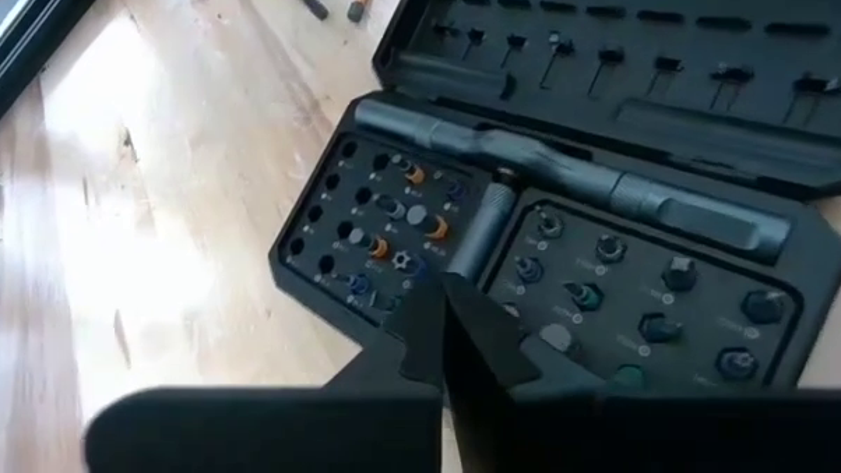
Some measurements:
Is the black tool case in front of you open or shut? Open
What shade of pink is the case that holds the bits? Black
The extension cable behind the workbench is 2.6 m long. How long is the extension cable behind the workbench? The extension cable is 2.6 m long.
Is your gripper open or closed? Closed
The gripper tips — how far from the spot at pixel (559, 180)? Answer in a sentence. It measures 5.3 cm.
